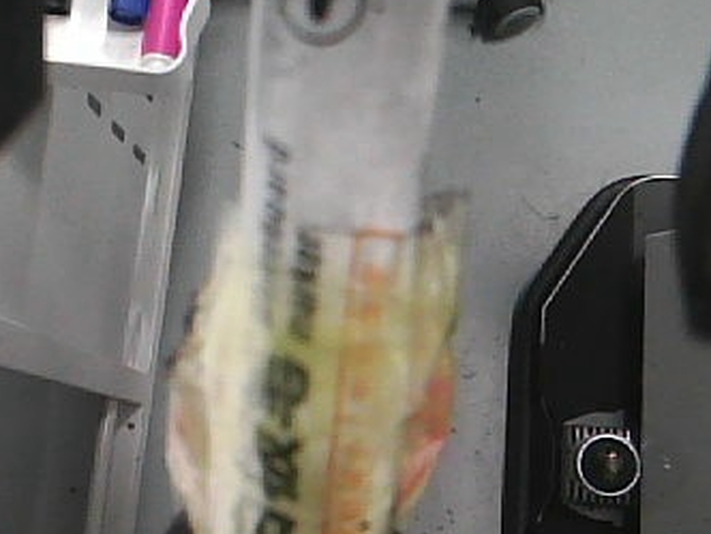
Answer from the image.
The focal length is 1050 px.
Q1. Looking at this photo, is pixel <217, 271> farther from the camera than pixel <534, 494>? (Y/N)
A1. N.

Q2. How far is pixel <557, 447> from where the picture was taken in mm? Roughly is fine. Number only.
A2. 890

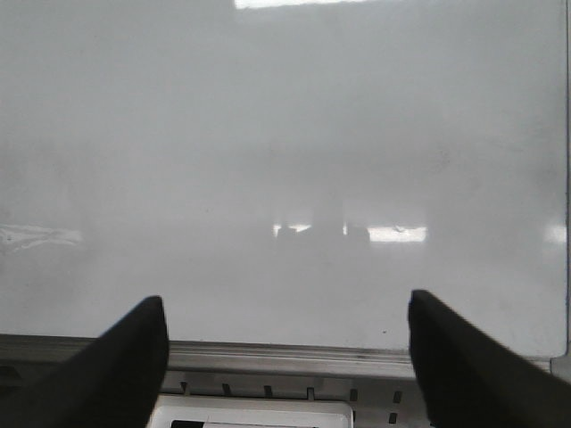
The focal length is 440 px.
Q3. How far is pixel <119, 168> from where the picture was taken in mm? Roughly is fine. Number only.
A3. 308

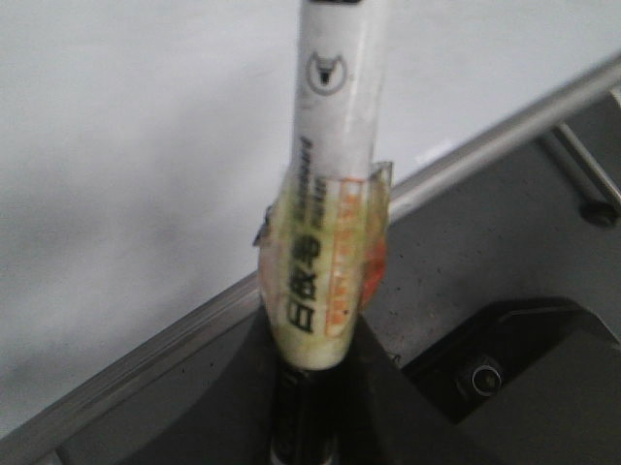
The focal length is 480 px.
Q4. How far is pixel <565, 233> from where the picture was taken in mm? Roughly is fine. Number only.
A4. 1079

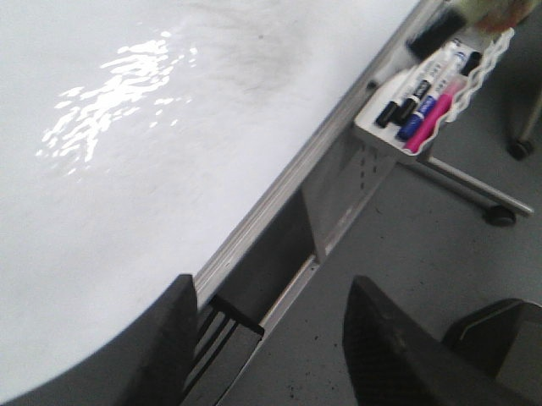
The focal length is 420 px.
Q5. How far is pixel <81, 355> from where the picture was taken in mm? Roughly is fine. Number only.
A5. 259

